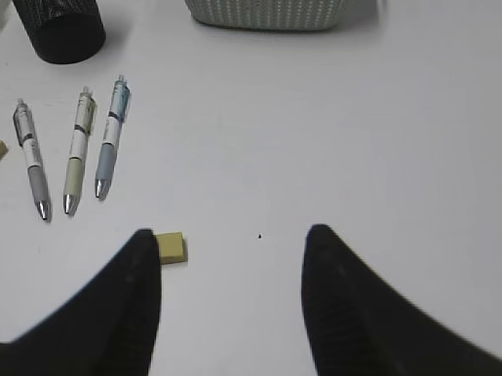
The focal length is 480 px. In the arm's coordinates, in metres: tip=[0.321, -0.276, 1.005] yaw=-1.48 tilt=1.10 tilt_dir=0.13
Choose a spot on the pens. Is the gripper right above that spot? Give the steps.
Pens: at (78, 145)
Where the gripper would land: below the picture
Gap right in the picture ≈ -0.150 m
Gap up in the picture ≈ 0.230 m
Picture right, in the arm's axes = (cos(yaw), sin(yaw)) = (cos(-1.48), sin(-1.48)) = (0.091, -0.996)
Picture up, in the arm's axes = (-sin(yaw), cos(yaw)) = (0.996, 0.091)
Move = gap right * picture right + gap up * picture up = -0.150 * (0.091, -0.996) + 0.230 * (0.996, 0.091) = (0.215, 0.170) m
New position = tip + move = (0.321, -0.276) + (0.215, 0.170) = (0.536, -0.106) m
Length of the move = sqrt(0.215^2 + 0.170^2) = 0.274 m
Lined up (within 0.02 m)? 0.274 >= 0.02, so no
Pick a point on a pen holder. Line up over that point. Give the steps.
Pen holder: at (52, 4)
Where the gripper would land: below the picture
Gap right in the picture ≈ -0.176 m
Gap up in the picture ≈ 0.350 m
Picture right, in the arm's axes = (cos(yaw), sin(yaw)) = (cos(-1.48), sin(-1.48)) = (0.091, -0.996)
Picture up, in the arm's axes = (-sin(yaw), cos(yaw)) = (0.996, 0.091)
Move = gap right * picture right + gap up * picture up = -0.176 * (0.091, -0.996) + 0.350 * (0.996, 0.091) = (0.333, 0.207) m
New position = tip + move = (0.321, -0.276) + (0.333, 0.207) = (0.654, -0.069) m
Length of the move = sqrt(0.333^2 + 0.207^2) = 0.392 m
Lined up already (within 0.02 m)? 0.392 >= 0.02, so no
